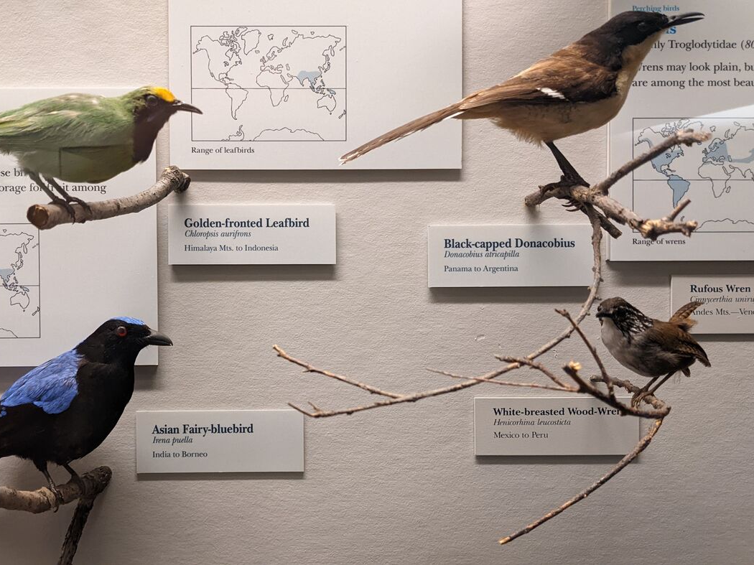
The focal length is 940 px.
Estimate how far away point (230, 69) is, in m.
0.641
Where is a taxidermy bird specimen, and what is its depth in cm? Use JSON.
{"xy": [560, 87], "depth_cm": 58.8}
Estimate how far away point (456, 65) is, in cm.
64.5
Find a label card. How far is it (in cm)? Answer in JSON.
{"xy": [510, 254], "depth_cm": 64.6}
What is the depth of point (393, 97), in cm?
64.4
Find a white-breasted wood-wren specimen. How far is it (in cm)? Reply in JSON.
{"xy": [650, 342], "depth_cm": 57.0}
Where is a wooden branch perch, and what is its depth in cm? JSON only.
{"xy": [599, 223], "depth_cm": 58.9}
